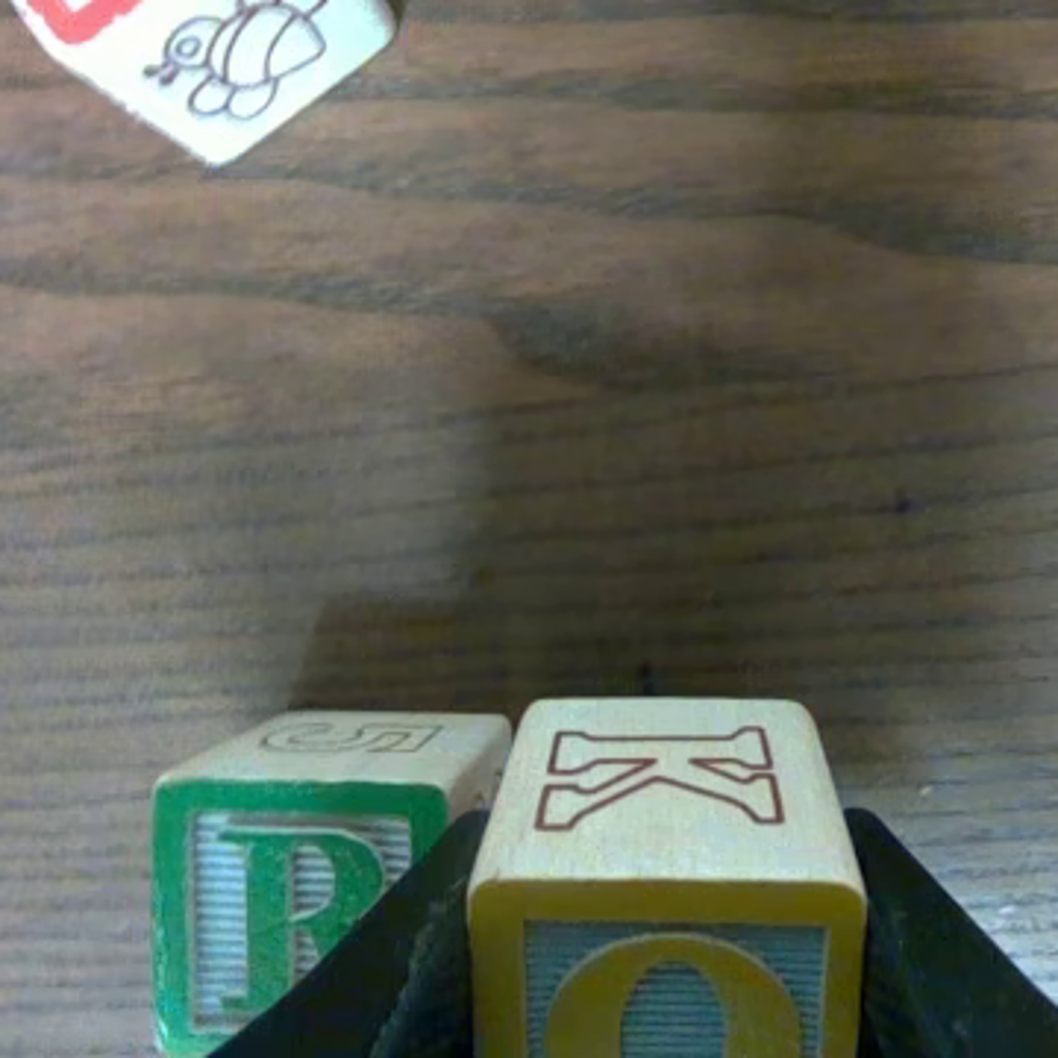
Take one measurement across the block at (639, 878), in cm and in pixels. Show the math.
Actual size: about 2.9 cm
Endpoints: (471, 878), (859, 878)
Size in the image = 859 - 471 = 388 px
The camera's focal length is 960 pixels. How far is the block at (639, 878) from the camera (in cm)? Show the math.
Depth = focal length * actual size / size in the image = 960 * 2.9 / 388 = 7.2 cm
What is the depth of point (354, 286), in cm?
12.1
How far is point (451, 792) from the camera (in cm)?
9.3
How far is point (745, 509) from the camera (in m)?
0.120
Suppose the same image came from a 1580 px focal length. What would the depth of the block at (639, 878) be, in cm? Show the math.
Depth = focal length * actual size / size in the image = 1580 * 2.9 / 388 = 11.8 cm
